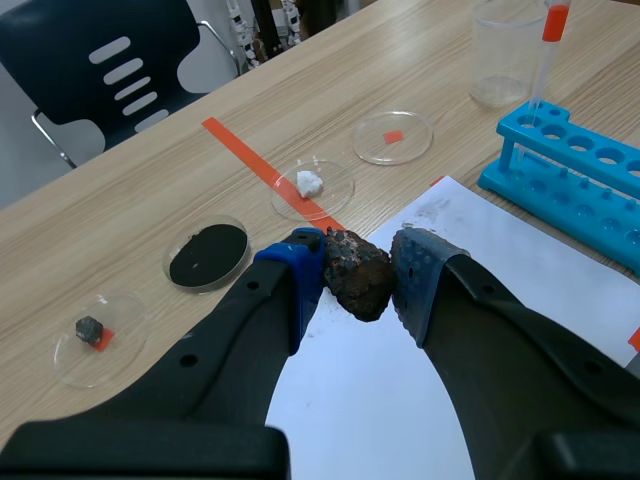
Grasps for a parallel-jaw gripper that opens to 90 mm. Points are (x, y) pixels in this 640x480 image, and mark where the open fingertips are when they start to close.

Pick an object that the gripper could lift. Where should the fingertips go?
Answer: [[75, 343], [116, 328]]

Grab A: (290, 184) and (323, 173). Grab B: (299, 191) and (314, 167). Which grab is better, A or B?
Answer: A

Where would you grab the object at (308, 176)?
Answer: [[290, 190], [331, 182]]

